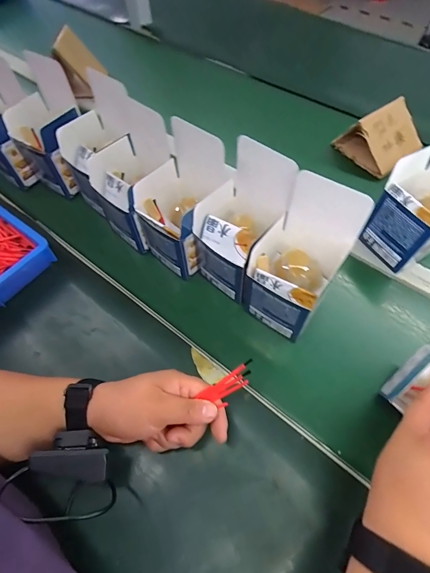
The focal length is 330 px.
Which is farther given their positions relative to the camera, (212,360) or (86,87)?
(86,87)

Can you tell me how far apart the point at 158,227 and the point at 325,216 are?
198mm

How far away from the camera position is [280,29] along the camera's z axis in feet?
3.039

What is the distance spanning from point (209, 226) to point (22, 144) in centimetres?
34.4

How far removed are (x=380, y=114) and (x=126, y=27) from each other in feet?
2.464

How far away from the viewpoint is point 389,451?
26.2cm

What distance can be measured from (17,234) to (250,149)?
34.0 cm

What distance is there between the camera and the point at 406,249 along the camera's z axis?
438 mm

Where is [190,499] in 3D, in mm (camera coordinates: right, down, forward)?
(-26, 227, 354)

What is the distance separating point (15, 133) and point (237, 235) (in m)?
0.418

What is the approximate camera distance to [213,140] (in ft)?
1.300

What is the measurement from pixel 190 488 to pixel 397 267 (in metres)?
0.386

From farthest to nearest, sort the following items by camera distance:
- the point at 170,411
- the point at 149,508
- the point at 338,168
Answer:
1. the point at 338,168
2. the point at 149,508
3. the point at 170,411

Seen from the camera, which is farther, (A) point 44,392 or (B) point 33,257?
(B) point 33,257

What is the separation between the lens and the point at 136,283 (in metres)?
0.506

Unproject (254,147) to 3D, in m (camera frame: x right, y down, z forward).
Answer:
(0.043, -0.153, 0.366)

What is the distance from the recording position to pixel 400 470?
24.6 centimetres

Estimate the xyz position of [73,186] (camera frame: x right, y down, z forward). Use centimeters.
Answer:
(-23.5, -16.6, 55.3)

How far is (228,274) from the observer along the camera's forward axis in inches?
16.71

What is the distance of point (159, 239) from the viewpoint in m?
0.435

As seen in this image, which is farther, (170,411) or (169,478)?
(169,478)

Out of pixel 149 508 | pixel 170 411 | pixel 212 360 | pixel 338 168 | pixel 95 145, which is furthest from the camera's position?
pixel 338 168

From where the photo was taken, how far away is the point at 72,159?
1.637ft
